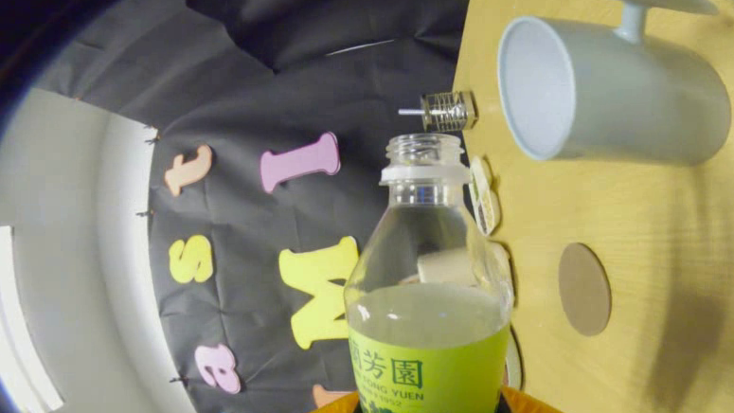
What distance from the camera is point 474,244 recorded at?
0.089 meters

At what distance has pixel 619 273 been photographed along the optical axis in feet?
0.504

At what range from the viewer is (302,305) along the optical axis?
0.885 metres

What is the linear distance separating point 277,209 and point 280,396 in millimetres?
733

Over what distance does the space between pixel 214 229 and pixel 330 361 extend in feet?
2.199

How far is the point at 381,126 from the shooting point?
2.962 feet

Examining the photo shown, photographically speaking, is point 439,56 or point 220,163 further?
point 220,163

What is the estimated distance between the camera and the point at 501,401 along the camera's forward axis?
0.287 feet

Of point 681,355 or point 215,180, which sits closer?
point 681,355

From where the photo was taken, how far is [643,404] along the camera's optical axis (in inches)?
3.56

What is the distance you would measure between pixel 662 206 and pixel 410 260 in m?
0.149

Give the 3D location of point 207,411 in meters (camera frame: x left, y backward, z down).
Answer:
(0.810, -0.921, 0.956)

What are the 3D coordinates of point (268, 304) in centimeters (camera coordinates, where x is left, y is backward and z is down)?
(33.7, -91.7, 34.4)

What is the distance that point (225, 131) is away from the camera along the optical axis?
42.27 inches

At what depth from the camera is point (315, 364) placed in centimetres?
82.9

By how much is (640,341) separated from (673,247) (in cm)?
8.2

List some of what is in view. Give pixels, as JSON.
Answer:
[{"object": "round brown coaster", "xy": [583, 289]}, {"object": "uncapped clear bottle", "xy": [429, 325]}, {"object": "wooden table", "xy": [718, 249]}, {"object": "white cup", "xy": [609, 93]}]
